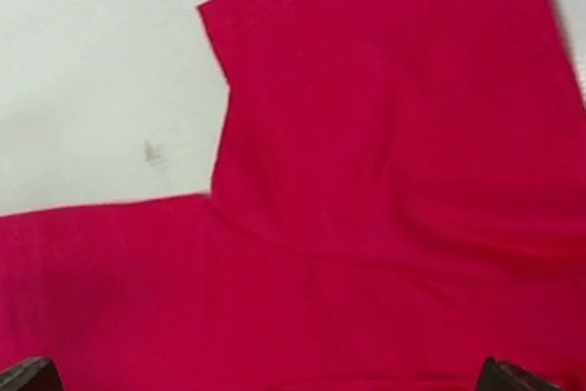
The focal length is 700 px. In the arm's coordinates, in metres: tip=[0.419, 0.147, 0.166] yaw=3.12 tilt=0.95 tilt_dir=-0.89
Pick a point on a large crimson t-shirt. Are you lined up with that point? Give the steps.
Large crimson t-shirt: pixel (412, 333)
Where the gripper would land if lowered vertically: (547, 272)
Error right in the picture ≈ -0.058 m
Error up in the picture ≈ -0.034 m
Picture right, in the arm's axes = (cos(yaw), sin(yaw)) = (cos(3.12), sin(3.12)) = (-1.000, 0.022)
Picture up, in the arm's axes = (-sin(yaw), cos(yaw)) = (-0.022, -1.000)
Move = error right × picture right + error up × picture up = -0.058 × (-1.000, 0.022) + (-0.034) × (-0.022, -1.000) = (0.059, 0.033) m
New position = tip + move = (0.419, 0.147) + (0.059, 0.033) = (0.478, 0.180) m
Distance to move = √(0.059² + 0.033²) = 0.068 m
Lined up (within 0.02 m)? 0.068 ≥ 0.02, so no
